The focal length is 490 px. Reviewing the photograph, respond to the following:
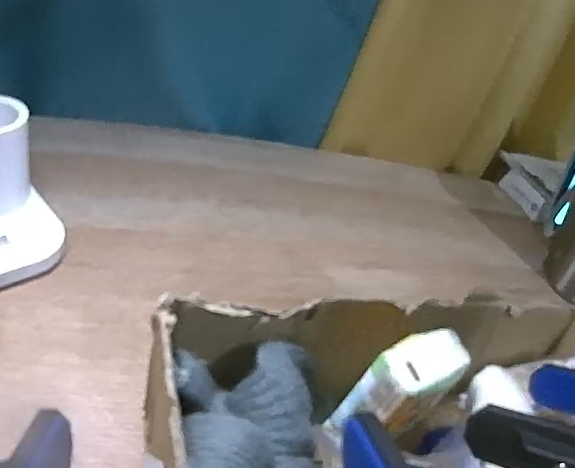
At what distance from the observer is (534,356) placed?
0.276 meters

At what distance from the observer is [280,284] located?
30.8 centimetres

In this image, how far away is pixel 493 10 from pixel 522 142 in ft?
0.868

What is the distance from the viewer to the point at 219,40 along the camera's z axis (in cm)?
39.5

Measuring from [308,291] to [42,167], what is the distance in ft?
0.712

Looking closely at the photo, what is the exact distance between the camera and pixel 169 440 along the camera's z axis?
0.130 m

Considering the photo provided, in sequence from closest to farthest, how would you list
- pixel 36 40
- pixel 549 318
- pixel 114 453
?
pixel 114 453, pixel 549 318, pixel 36 40

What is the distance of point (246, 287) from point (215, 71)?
0.711 feet

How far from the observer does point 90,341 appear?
22.4 cm

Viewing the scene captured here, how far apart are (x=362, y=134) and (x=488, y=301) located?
296 millimetres

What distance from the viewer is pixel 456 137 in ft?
1.726

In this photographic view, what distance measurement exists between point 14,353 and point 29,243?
0.071 metres

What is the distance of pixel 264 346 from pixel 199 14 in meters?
0.305

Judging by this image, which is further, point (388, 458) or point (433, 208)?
point (433, 208)

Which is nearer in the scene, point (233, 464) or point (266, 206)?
point (233, 464)

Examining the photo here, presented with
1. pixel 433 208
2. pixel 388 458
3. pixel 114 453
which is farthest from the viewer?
pixel 433 208

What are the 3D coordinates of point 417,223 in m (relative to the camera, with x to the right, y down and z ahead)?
(0.120, -0.012, 0.438)

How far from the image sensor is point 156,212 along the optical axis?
1.082 feet

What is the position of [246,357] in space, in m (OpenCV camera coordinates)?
(-0.016, 0.049, 0.190)

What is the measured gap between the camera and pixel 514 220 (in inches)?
20.74

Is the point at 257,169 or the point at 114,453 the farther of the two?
the point at 257,169

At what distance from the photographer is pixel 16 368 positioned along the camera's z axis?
7.68 inches

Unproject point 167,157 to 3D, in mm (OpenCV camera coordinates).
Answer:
(-99, -66, 397)
